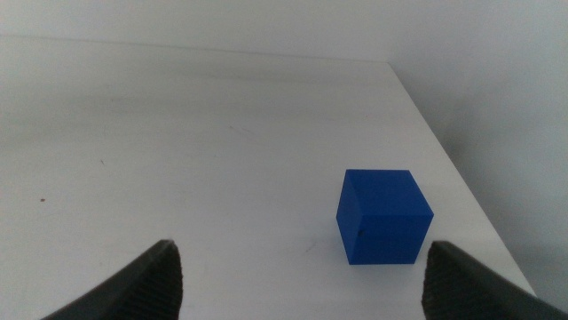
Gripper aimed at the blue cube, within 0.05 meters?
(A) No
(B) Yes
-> A
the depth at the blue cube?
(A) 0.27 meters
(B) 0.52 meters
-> A
